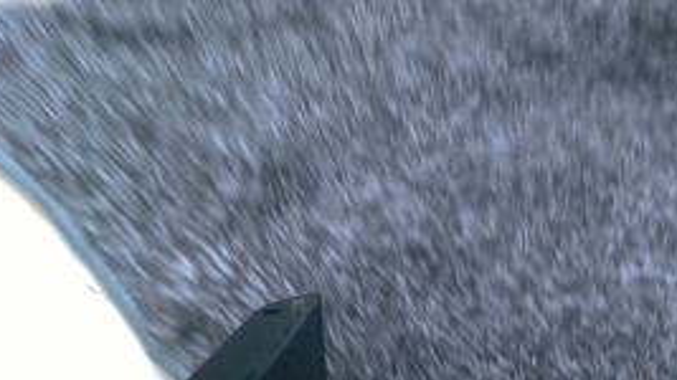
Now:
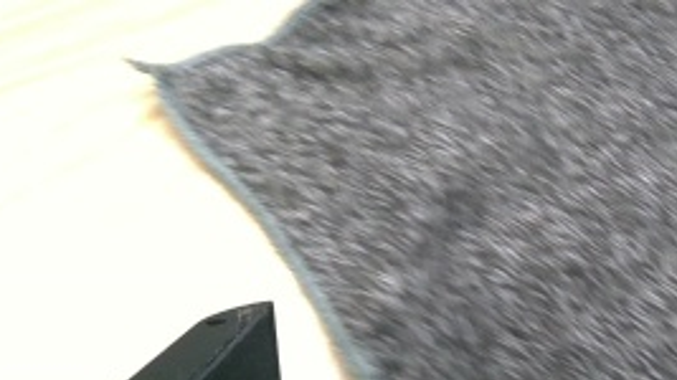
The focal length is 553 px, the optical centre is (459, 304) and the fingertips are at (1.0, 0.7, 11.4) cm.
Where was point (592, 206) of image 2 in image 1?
[437, 178]
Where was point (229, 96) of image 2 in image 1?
[7, 63]
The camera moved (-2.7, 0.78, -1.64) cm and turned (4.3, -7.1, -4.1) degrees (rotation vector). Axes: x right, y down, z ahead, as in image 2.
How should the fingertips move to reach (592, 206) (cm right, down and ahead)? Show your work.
Match in image 1: (437, 178)
Lens distortion: small
With the camera's turn undone = (437, 178) rotated by (-4.3, 7.1, 4.1) degrees = (513, 222)
Parallax in x = 513 − 592 = -79 px
Pixels from centre = 513 − 459 = 54 px
Depth = (focal length × move right − pixels from centre × move ahead) / parallax = (553 × (-2.7) − 54 × (-1.64)) / (-79) = (-1493.1 − (-88.56)) / (-79) = -1404.54 / (-79) = 17.8 cm
Right of the camera = (x − centre x) × depth / focal length = (592 − 459) × 17.8 / 553 = 4.3 cm
Down from the camera = (y − centre y) × depth / focal length = (206 − 304) × 17.8 / 553 = -3.2 cm
Offset = (right, down, depth) − fingertips = (4.3, -3.2, 17.8) − (1.0, 0.7, 11.4) = (3.3, -3.9, 6.4) cm
If I closed now, would that point be between the fingertips? no
